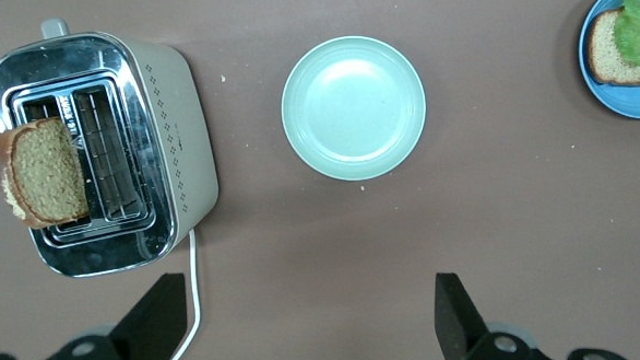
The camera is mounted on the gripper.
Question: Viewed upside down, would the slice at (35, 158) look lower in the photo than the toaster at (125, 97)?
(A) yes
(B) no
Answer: B

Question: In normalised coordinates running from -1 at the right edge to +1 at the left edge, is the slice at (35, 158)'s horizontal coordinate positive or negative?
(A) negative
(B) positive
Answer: B

